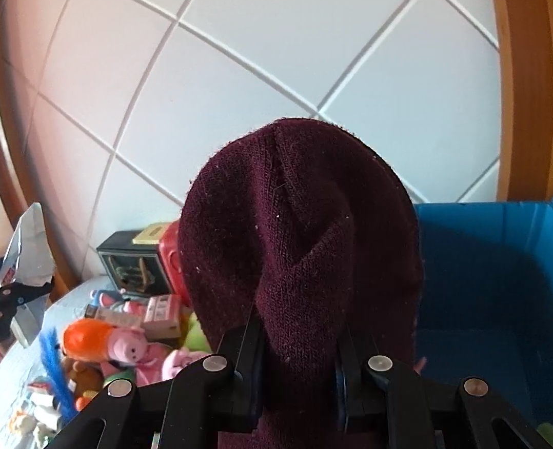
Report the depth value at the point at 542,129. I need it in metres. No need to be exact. Its depth is about 0.48m.
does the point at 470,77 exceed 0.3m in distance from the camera yes
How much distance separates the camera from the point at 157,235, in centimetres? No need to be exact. 85cm or so.
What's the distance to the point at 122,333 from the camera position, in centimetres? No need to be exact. 56cm or so.
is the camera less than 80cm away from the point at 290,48 yes
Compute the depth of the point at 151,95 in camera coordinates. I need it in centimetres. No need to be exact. 74cm.
